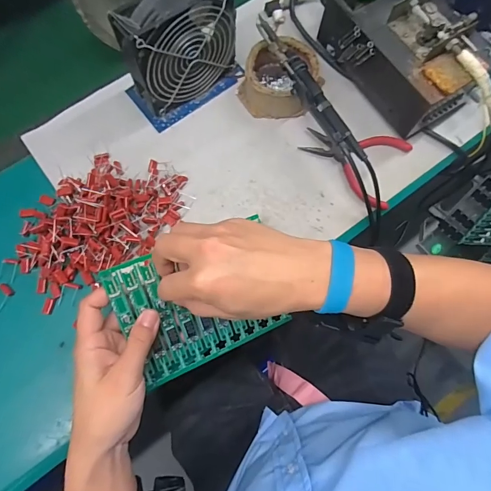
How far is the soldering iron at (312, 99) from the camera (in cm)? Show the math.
Opposite edges: (258, 16), (351, 160)
Actual size parallel to the image plane ≈ 18.7 cm
Size in the image = √((351 − 258)² + (160 − 16)²) = 171 px
Focal length ≈ 370 px
Depth = focal length × actual size / size in the image = 370 × 18.7 / 171 = 40.5 cm
